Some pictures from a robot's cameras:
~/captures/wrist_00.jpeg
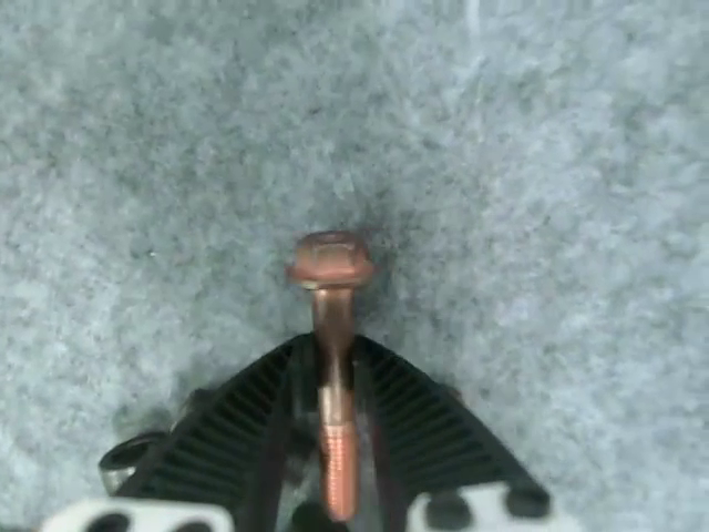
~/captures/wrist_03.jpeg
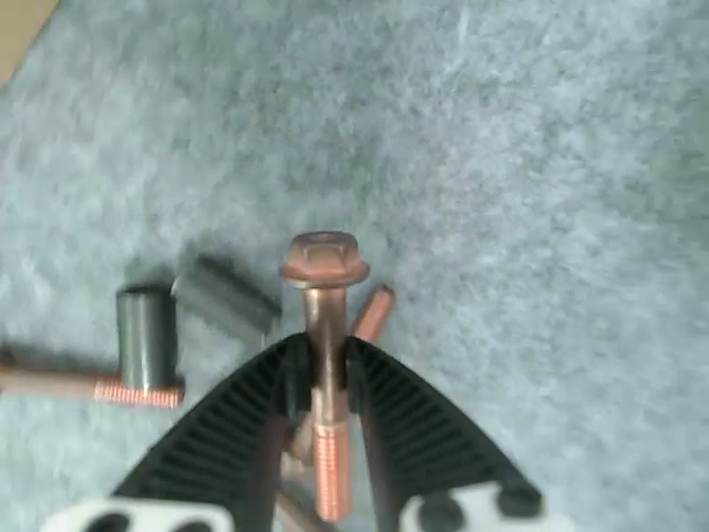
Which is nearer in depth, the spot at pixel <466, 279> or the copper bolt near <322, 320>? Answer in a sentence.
Between the copper bolt near <322, 320> and the spot at pixel <466, 279>, the nearer to the camera turns out to be the copper bolt near <322, 320>.

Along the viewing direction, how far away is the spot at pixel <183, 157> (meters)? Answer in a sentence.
The spot at pixel <183, 157> is at a depth of 0.167 metres.

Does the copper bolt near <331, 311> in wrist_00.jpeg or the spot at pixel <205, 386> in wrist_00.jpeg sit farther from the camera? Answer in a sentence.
When the copper bolt near <331, 311> in wrist_00.jpeg and the spot at pixel <205, 386> in wrist_00.jpeg are compared by camera distance, the farther is the spot at pixel <205, 386> in wrist_00.jpeg.

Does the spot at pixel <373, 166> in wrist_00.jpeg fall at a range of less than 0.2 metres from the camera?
yes

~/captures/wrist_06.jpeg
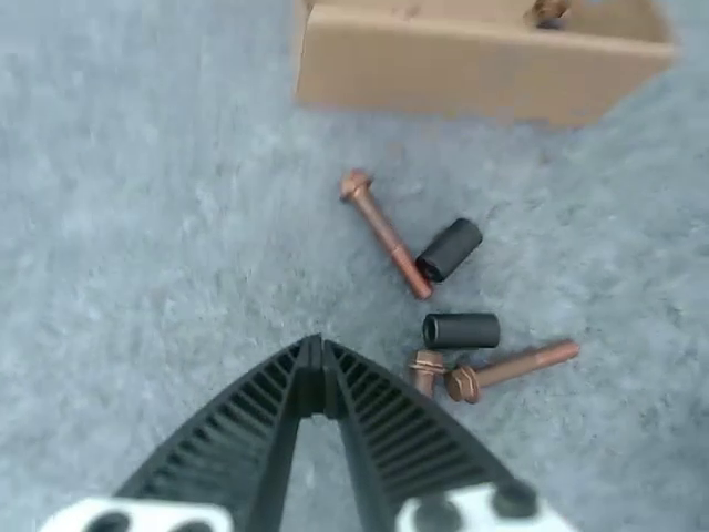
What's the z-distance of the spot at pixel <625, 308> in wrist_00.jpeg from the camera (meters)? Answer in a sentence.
The spot at pixel <625, 308> in wrist_00.jpeg appears at a camera distance of 0.120 metres.

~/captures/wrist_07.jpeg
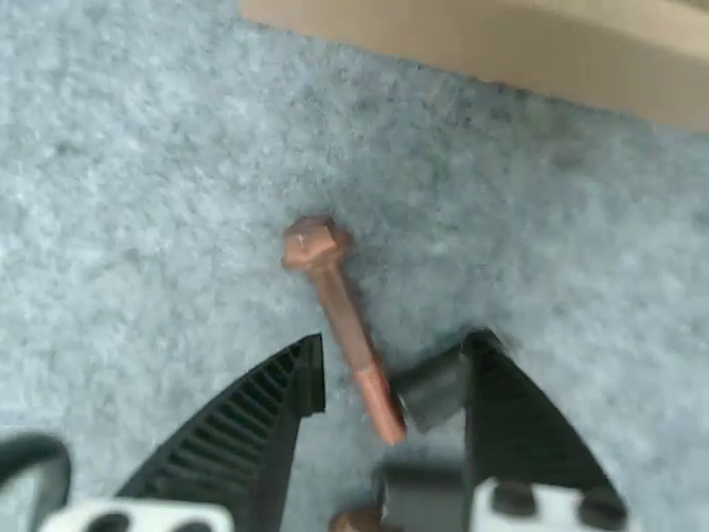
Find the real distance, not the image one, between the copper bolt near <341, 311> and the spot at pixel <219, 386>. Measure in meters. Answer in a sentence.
The distance from the copper bolt near <341, 311> to the spot at pixel <219, 386> is 0.047 metres.

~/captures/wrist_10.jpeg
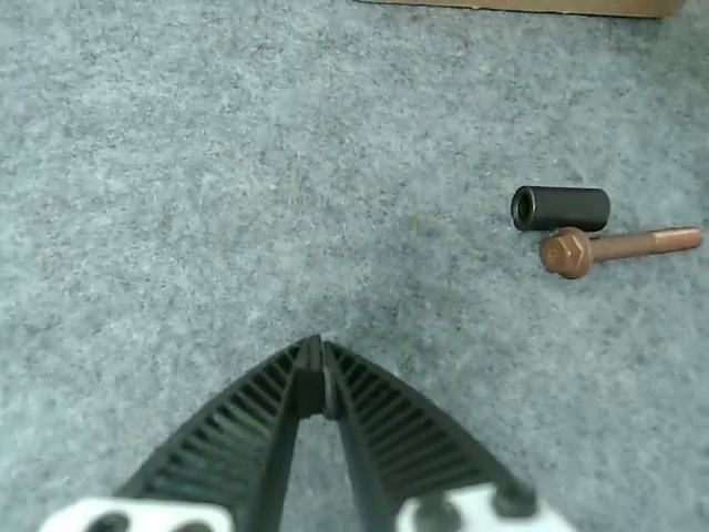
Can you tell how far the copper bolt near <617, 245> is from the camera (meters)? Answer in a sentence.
Along the camera's viewing axis, the copper bolt near <617, 245> is 0.199 metres out.

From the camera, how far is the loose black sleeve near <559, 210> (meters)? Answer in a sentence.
The depth of the loose black sleeve near <559, 210> is 0.196 metres.

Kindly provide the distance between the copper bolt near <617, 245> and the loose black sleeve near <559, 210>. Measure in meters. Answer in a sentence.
A string stretched from the copper bolt near <617, 245> to the loose black sleeve near <559, 210> would measure 0.028 metres.

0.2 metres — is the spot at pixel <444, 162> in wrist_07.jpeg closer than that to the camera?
yes

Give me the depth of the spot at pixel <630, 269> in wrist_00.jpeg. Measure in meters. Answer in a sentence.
The estimated depth of the spot at pixel <630, 269> in wrist_00.jpeg from the camera is 0.118 metres.

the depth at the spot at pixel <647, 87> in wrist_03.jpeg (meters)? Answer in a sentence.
From where the picture was taken, the spot at pixel <647, 87> in wrist_03.jpeg is about 0.158 metres away.

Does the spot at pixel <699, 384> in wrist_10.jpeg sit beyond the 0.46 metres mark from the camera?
no

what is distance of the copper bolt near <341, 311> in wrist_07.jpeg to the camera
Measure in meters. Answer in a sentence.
Along the camera's viewing axis, the copper bolt near <341, 311> in wrist_07.jpeg is 0.140 metres out.

